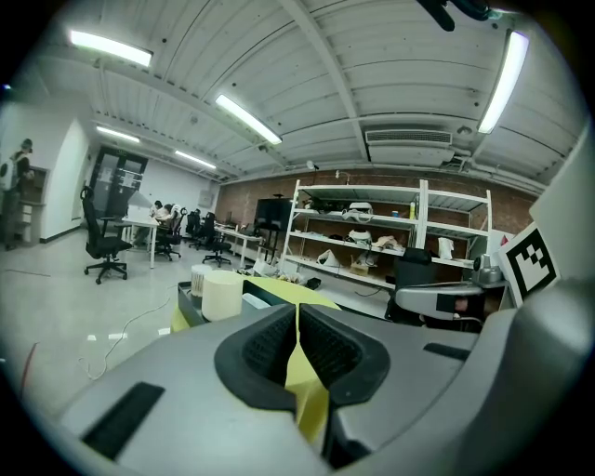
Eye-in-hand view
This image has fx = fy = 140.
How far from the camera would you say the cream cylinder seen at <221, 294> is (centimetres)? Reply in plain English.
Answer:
The camera is separated from the cream cylinder seen at <221, 294> by 24.6 centimetres.
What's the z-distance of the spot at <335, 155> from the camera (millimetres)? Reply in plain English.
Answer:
The range from the camera to the spot at <335, 155> is 3058 millimetres.
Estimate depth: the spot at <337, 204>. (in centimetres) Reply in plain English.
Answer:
In camera coordinates, the spot at <337, 204> has a depth of 225.9 centimetres.
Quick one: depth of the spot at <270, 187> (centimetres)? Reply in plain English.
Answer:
The z-distance from the camera to the spot at <270, 187> is 410.2 centimetres.
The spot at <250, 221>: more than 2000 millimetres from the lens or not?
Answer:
yes
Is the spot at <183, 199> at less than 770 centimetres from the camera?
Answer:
yes
